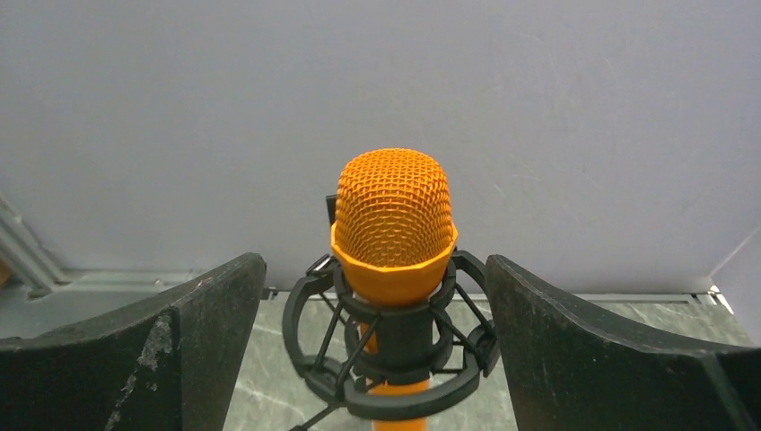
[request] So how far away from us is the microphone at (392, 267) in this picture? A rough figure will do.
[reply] 14 cm
